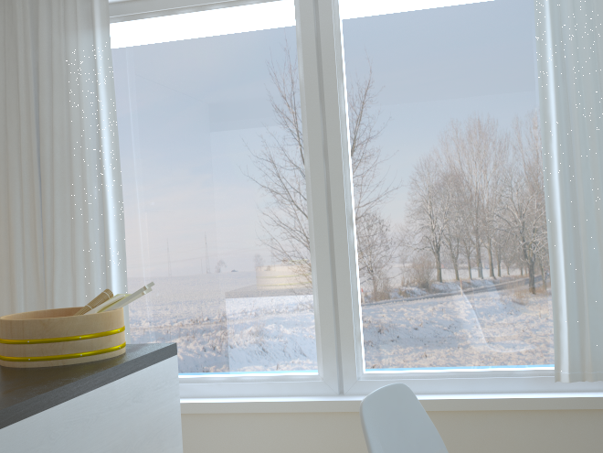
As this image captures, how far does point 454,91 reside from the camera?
3575 mm

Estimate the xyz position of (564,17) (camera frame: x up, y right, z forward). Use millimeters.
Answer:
(866, 1092, 3336)

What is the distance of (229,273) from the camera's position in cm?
382

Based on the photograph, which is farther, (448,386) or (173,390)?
(448,386)

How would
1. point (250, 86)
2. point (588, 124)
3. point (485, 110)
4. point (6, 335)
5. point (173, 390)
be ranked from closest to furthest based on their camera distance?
point (6, 335) → point (173, 390) → point (588, 124) → point (485, 110) → point (250, 86)

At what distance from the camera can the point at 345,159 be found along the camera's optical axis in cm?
367

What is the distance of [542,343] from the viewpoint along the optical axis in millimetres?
3498

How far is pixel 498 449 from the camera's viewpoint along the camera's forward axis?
11.3 feet

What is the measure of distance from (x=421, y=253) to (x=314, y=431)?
36.3 inches

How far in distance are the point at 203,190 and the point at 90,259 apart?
612mm

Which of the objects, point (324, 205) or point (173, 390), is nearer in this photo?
point (173, 390)

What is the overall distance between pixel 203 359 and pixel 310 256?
72cm

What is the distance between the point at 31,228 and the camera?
3.89m

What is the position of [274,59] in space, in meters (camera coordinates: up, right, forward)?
(0.78, -0.13, 3.77)

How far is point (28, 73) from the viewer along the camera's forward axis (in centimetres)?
388

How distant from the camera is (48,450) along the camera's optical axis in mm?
1911

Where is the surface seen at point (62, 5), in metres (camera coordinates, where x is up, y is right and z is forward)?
(1.06, -1.15, 3.85)

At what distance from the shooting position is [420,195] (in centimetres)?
361

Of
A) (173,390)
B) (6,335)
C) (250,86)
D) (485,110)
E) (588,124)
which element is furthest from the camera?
(250,86)

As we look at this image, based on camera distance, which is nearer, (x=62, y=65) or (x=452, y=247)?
(x=452, y=247)

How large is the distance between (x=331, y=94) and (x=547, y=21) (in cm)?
98

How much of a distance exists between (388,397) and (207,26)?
7.89ft

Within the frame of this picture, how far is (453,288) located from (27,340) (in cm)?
192
